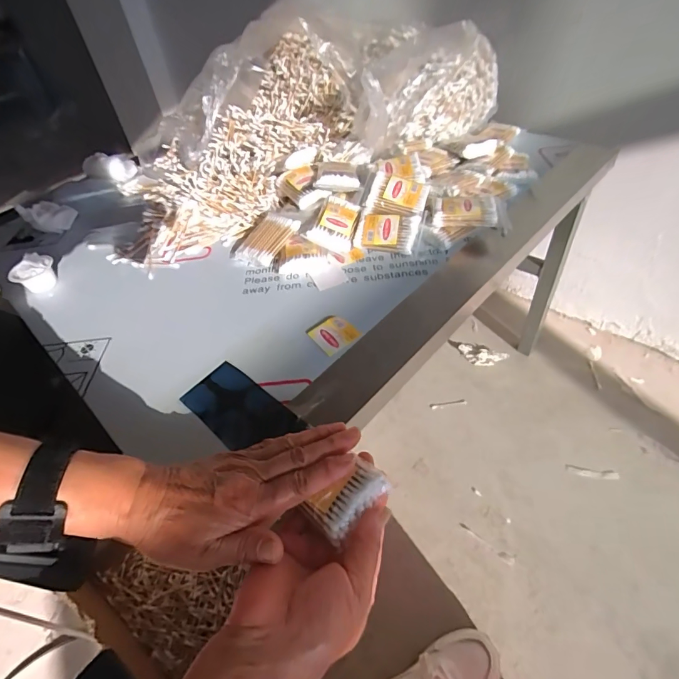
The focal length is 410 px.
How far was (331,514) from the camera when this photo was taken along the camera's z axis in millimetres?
283

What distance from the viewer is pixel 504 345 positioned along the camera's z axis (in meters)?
0.977

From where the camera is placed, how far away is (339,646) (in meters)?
0.226

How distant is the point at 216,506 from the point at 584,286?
3.115ft

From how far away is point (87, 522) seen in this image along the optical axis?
0.263 m

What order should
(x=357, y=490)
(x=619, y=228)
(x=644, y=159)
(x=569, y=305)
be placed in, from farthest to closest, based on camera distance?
1. (x=569, y=305)
2. (x=619, y=228)
3. (x=644, y=159)
4. (x=357, y=490)

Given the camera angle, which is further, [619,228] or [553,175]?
[619,228]

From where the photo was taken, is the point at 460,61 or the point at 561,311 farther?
the point at 561,311

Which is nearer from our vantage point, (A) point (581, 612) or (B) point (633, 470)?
(A) point (581, 612)

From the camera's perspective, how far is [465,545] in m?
0.703

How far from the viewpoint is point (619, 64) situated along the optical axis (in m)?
0.645

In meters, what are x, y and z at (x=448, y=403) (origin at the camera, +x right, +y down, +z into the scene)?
(0.235, 0.138, 0.891)

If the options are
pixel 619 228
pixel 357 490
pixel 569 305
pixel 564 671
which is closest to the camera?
pixel 357 490

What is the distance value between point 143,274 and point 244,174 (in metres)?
0.203

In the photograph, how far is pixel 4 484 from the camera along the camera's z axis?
0.809 feet

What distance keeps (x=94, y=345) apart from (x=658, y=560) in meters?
0.867

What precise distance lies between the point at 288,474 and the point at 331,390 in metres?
0.105

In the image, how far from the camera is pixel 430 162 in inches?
23.37

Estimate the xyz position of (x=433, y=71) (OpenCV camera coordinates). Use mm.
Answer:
(142, -405, 617)

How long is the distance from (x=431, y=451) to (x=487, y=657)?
1.070 feet

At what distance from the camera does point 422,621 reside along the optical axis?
25.39 inches

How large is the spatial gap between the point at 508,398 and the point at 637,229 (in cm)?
41.4

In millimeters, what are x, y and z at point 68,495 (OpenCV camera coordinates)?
(-170, 98, 258)
